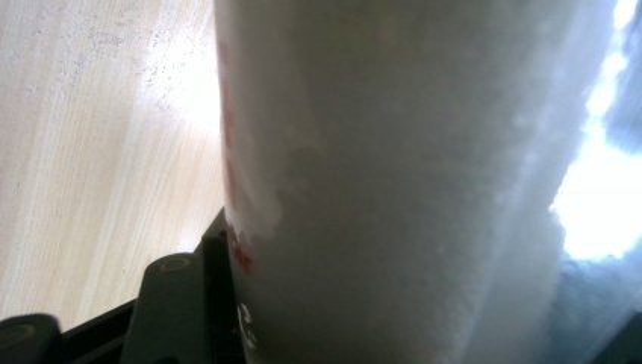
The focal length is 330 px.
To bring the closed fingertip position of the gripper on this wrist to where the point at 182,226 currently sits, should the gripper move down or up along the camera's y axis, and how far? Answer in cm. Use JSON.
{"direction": "down", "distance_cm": 3.7}

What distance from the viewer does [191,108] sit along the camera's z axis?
27.1 cm

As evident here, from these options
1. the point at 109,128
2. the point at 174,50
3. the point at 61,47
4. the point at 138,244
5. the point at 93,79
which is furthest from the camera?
the point at 138,244

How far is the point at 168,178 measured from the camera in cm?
27.1

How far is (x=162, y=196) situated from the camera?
0.883ft

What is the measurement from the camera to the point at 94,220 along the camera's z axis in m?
0.203

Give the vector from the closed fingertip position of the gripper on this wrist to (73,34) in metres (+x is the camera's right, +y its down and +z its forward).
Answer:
(-0.125, -0.076, 0.041)

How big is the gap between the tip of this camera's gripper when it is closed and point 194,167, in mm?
233

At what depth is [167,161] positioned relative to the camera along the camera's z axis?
0.260 meters

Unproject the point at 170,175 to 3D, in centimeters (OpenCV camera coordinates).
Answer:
(-12.4, -0.6, 27.1)

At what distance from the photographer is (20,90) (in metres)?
0.139

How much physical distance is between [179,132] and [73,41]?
114 mm

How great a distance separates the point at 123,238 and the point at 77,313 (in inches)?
2.08

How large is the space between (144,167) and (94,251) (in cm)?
6.3

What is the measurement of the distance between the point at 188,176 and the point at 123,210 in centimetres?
8.0

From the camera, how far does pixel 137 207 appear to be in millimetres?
241

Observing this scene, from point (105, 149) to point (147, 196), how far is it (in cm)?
6.4

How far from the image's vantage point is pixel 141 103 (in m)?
0.212

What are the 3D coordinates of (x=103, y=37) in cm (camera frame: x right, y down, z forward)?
(-11.2, -7.5, 16.9)

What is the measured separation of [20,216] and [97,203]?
1.83 inches

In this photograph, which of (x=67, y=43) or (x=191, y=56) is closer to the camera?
(x=67, y=43)

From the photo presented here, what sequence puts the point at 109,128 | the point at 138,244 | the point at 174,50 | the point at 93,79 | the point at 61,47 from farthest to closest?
the point at 138,244 > the point at 174,50 > the point at 109,128 > the point at 93,79 > the point at 61,47

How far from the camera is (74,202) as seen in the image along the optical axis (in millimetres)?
185

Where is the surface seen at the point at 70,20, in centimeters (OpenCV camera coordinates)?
(-11.5, -7.4, 15.0)

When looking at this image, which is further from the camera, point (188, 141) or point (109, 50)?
point (188, 141)

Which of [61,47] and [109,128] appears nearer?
[61,47]
